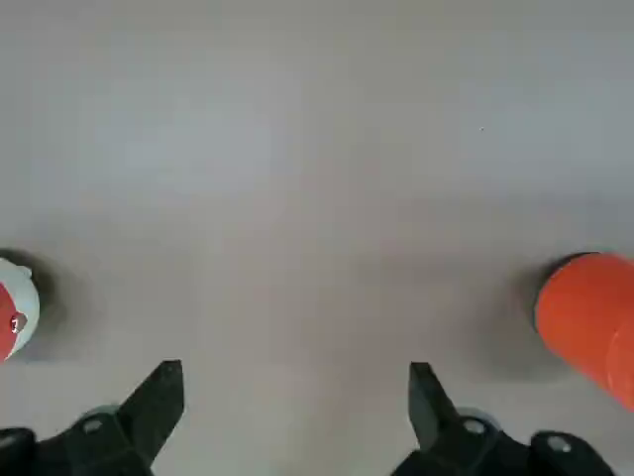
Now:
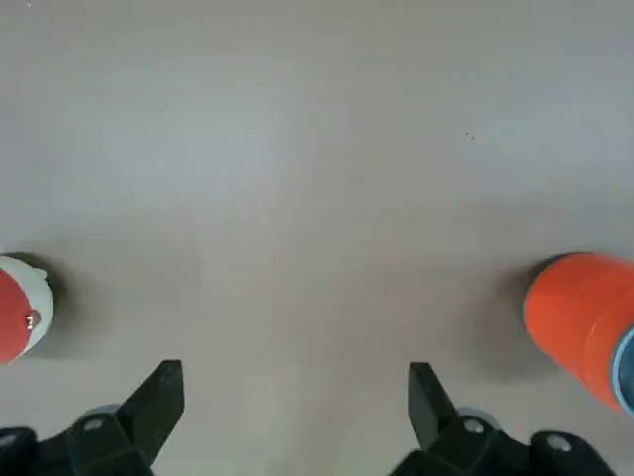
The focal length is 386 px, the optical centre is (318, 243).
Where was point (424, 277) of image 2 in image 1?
[434, 277]
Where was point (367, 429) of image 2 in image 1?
[371, 433]
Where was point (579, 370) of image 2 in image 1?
[597, 374]
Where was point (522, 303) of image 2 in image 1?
[532, 304]
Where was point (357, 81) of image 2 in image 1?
[368, 71]
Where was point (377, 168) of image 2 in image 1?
[388, 163]
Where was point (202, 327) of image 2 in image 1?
[201, 329]
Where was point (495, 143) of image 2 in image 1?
[510, 139]
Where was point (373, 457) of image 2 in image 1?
[378, 461]
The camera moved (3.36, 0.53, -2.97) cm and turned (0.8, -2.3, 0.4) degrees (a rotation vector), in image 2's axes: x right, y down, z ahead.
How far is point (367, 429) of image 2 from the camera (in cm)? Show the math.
In image 1: (371, 433)
Lens distortion: small
With the camera's turn undone = (371, 433) rotated by (-0.8, 2.3, -0.4) degrees = (389, 441)
Parallax in x = 389 - 367 = 22 px
Pixels from centre = 389 - 318 = 71 px
Depth = (focal length * move right - pixels from centre * move ahead) / parallax = (386 * 3.36 - 71 * (-2.97)) / 22 = (1296.96 - (-210.87)) / 22 = 1507.83 / 22 = 68.5 cm
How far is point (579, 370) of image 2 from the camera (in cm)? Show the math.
In image 1: (597, 374)
Lens distortion: small
With the camera's turn undone = (597, 374) rotated by (-0.8, 2.3, -0.4) degrees = (624, 382)
Parallax in x = 624 - 579 = 45 px
Pixels from centre = 624 - 318 = 306 px
Depth = (focal length * move right - pixels from centre * move ahead) / parallax = (386 * 3.36 - 306 * (-2.97)) / 45 = (1296.96 - (-908.82)) / 45 = 2205.78 / 45 = 49.0 cm
